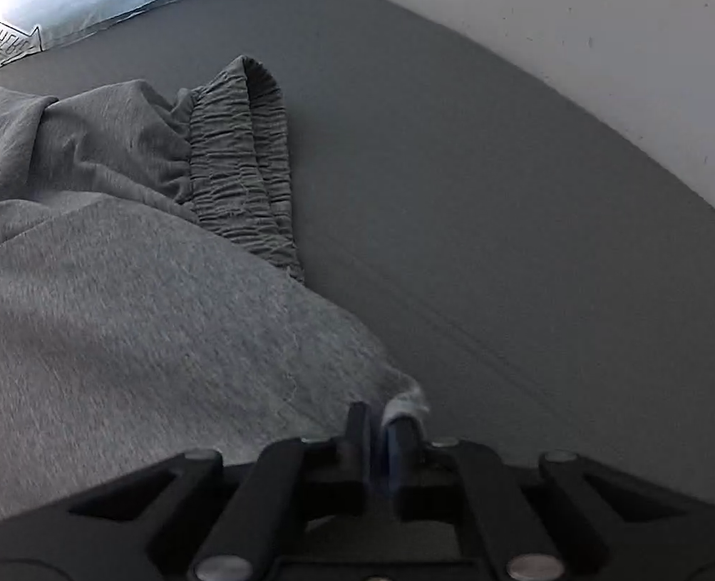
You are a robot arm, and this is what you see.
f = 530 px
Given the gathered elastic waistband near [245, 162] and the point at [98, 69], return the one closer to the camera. The gathered elastic waistband near [245, 162]
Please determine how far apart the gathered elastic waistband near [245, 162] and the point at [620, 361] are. 9.4 inches
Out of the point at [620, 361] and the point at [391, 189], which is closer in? The point at [620, 361]
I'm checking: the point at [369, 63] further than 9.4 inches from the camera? Yes
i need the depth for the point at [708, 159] 11.3 inches
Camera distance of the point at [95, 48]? 19.3 inches
